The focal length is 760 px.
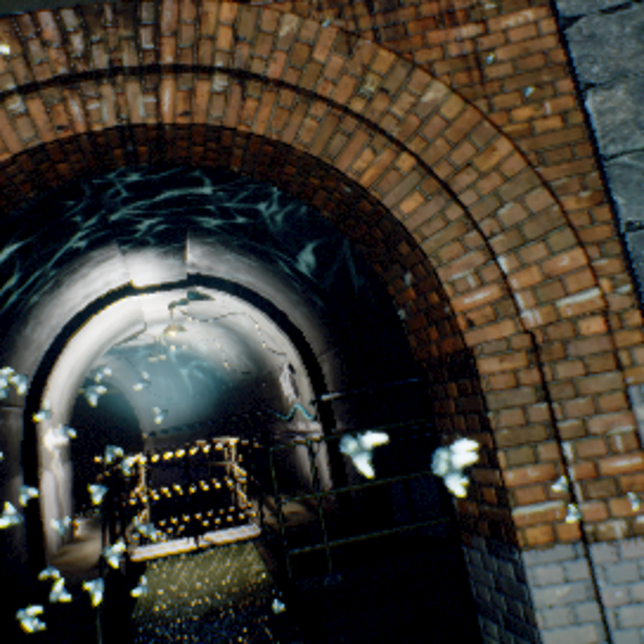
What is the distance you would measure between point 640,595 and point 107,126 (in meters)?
3.52

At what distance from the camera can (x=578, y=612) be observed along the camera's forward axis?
392 centimetres

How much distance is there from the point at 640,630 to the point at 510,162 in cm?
227

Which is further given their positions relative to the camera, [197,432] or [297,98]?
[197,432]

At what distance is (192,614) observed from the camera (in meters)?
11.4

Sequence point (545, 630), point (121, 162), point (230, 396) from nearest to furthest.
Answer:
point (545, 630), point (121, 162), point (230, 396)

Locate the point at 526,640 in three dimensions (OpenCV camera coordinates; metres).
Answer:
(1.01, 1.55, 4.11)

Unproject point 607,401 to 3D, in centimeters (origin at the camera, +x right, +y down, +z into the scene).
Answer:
(137, 35, 382)

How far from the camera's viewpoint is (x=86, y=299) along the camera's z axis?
1097 cm

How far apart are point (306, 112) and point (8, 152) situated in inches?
64.6

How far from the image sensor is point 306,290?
969 centimetres

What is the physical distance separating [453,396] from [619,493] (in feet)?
3.32

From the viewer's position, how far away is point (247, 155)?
4503 mm

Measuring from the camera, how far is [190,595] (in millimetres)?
12715

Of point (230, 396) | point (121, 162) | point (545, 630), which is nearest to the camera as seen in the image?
point (545, 630)

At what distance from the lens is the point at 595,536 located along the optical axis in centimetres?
379

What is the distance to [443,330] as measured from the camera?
428cm

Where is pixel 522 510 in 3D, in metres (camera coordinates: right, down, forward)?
(0.98, 0.90, 3.98)

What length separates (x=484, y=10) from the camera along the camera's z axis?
416 centimetres

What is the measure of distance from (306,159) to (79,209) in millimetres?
3817

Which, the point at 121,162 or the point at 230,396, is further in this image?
the point at 230,396

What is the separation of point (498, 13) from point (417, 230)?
1340mm
